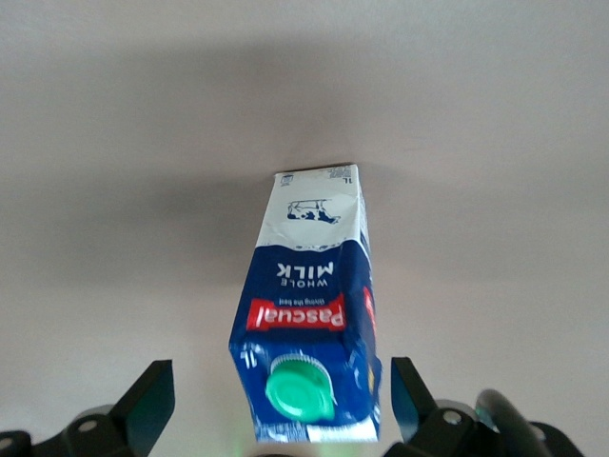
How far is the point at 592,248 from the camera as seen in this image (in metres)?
0.35

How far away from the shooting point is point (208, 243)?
37.7 cm

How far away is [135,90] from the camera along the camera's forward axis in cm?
30.7

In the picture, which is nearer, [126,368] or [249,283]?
[249,283]

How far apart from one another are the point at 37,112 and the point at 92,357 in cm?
31.3

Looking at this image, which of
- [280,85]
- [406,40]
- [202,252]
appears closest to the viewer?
[406,40]

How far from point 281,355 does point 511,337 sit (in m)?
0.36

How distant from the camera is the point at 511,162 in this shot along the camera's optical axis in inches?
12.53

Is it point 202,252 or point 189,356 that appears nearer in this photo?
point 202,252

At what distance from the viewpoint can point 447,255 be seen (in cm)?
36.8

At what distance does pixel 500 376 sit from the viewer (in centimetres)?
44.9

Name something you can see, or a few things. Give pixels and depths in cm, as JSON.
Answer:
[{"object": "milk", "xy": [309, 325], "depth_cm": 17.3}]

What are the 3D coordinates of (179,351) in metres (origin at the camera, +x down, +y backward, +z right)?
(0.153, -0.459, -0.160)

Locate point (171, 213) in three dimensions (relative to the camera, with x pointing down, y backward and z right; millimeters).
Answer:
(-16, -363, -133)

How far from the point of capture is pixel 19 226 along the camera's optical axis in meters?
0.38

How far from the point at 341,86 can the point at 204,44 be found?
0.11 meters

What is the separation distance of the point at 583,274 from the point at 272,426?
1.165ft

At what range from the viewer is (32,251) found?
39.6 cm
